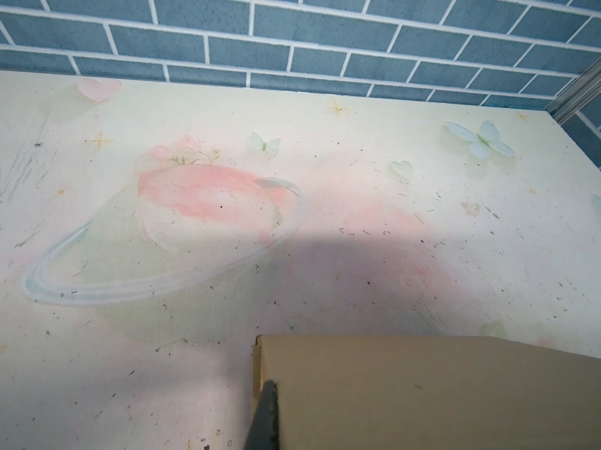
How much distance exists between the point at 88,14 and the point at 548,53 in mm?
726

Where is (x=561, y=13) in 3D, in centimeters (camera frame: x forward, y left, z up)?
(45.9, -39.5, 30.1)

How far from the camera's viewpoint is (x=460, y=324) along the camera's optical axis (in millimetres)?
274

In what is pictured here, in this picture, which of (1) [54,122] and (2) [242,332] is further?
(1) [54,122]

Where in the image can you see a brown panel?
[434, 389]

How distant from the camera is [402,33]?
0.428m

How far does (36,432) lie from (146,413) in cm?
7.2

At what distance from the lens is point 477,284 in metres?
0.307

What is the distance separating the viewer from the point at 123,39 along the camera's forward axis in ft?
1.148

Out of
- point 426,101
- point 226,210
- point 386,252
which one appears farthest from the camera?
point 426,101

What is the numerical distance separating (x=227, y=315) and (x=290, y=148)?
0.226 meters

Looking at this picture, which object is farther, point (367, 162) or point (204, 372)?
point (367, 162)

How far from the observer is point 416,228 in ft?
1.082

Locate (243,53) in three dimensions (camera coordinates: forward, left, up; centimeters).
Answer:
(39.9, 8.9, 24.2)

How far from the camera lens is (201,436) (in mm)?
171

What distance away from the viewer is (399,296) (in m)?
0.274

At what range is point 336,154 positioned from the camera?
1.213 feet

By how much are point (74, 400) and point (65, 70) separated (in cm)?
42.8
